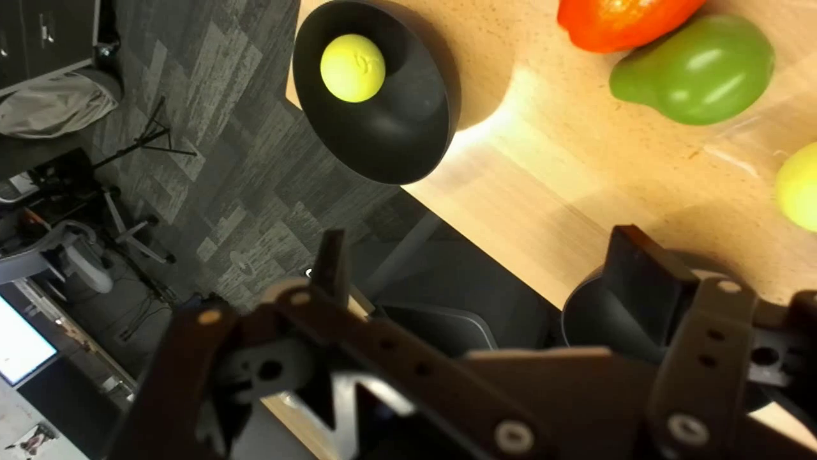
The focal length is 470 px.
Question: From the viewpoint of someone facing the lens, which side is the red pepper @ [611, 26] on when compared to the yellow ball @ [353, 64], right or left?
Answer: left

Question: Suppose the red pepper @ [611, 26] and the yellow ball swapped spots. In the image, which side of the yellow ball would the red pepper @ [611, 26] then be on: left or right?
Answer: left

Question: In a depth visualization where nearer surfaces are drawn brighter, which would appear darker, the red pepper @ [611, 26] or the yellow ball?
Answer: the yellow ball

